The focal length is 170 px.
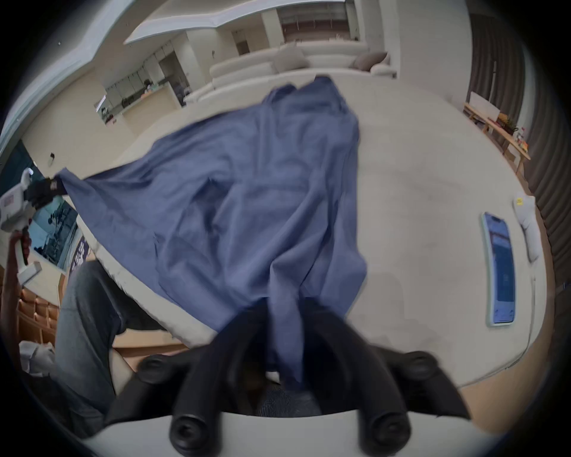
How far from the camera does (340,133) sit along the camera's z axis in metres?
0.227

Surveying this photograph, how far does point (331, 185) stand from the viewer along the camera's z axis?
0.189m

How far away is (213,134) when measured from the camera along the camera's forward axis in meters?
0.320

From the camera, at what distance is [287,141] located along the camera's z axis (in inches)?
9.57

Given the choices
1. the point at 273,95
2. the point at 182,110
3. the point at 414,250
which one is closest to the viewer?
the point at 414,250

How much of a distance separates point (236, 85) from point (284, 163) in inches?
91.89

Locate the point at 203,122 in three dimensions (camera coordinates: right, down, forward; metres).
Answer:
(-0.228, -0.296, 0.379)

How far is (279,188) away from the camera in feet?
0.675

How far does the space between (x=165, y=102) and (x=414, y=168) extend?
520.5cm

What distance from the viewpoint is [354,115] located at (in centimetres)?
27.5

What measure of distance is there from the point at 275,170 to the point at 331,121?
0.474 feet

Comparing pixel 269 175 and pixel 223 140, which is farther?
pixel 223 140

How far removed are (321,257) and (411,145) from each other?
0.803 feet

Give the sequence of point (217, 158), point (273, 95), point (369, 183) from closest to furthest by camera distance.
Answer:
1. point (369, 183)
2. point (217, 158)
3. point (273, 95)

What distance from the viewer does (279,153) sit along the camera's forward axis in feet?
0.770

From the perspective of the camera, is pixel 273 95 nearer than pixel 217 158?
No

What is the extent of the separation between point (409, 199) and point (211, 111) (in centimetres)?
65.6

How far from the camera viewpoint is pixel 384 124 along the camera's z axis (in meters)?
0.244

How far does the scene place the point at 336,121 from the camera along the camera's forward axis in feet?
0.815

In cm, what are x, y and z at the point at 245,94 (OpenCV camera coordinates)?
(-16.0, -53.9, 53.3)

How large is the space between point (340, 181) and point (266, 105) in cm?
29.8

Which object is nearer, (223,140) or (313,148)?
(313,148)

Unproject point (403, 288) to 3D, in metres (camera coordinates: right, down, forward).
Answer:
(0.101, 0.051, 0.117)
